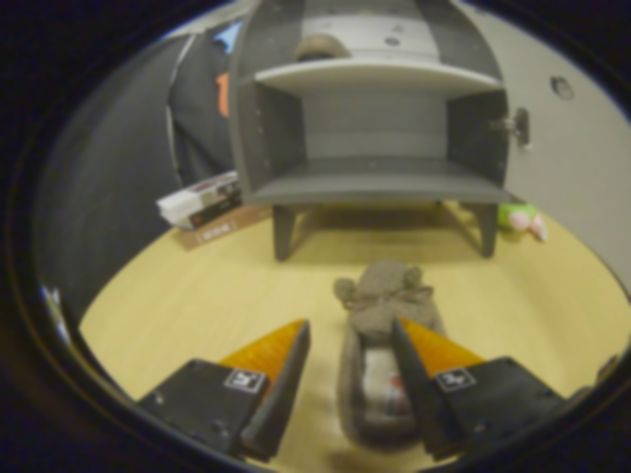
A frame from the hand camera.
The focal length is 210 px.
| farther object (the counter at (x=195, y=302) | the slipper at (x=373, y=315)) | The counter |
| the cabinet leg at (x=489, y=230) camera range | 24.9 cm |
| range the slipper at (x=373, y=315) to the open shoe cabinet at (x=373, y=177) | 21.8 cm |
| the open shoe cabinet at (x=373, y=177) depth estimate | 28.4 cm |
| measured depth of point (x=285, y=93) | 32.0 cm |
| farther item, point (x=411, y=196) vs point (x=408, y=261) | Point (x=408, y=261) |
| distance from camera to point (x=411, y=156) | 44.4 cm |
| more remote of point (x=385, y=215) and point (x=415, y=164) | Point (x=385, y=215) |
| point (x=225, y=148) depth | 70.9 cm |
